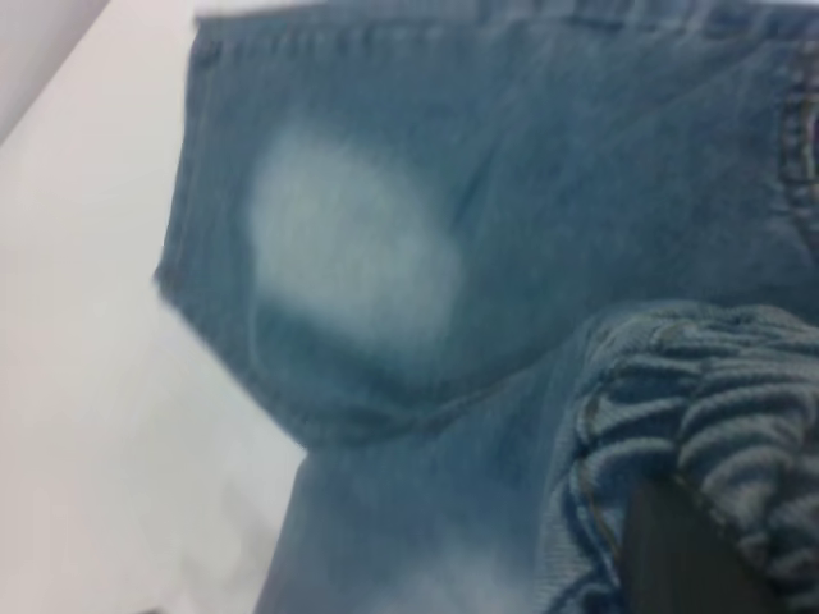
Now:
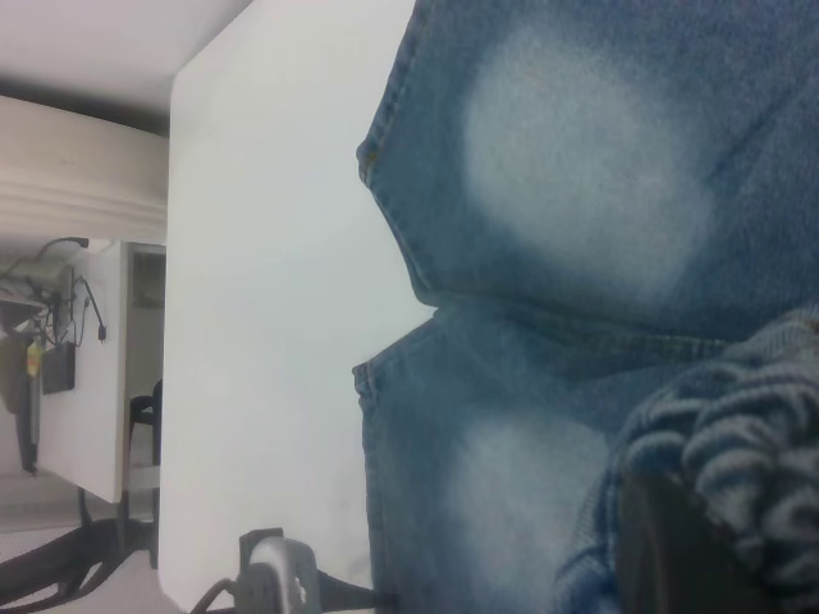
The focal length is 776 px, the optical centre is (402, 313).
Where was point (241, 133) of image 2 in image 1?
[23, 250]
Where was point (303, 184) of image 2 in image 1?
[92, 280]
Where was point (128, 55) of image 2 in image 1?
out of view
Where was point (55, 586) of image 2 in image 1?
out of view
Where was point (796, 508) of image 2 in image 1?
on the gripper
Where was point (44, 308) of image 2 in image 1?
out of view
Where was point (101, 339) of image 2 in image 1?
out of view
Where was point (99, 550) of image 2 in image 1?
out of view
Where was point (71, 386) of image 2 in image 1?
out of view
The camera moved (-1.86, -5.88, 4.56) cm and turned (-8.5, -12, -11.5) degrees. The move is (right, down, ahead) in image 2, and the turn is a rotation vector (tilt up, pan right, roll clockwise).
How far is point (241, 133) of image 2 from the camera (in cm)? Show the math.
In image 1: (23, 250)
Lens distortion: small
Without the rotation = (23, 250) rotated by (8.5, 12, 11.5) degrees = (230, 85)
Disparity in y = 85 - 133 = -48 px
Pixels from centre = 85 - 313 = -228 px
Depth = (focal length * move down - pixels from centre * move ahead) / disparity = (776 * (-5.88) - (-228) * 4.56) / (-48) = (-4562.88 - (-1039.68)) / (-48) = -3523.2 / (-48) = 73.4 cm
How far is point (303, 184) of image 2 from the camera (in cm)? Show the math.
In image 1: (92, 280)
Lens distortion: small
Without the rotation = (92, 280) rotated by (8.5, 12, 11.5) degrees = (286, 125)
Disparity in y = 125 - 184 = -59 px
Pixels from centre = 125 - 313 = -188 px
Depth = (focal length * move down - pixels from centre * move ahead) / disparity = (776 * (-5.88) - (-188) * 4.56) / (-59) = (-4562.88 - (-857.28)) / (-59) = -3705.6 / (-59) = 62.8 cm
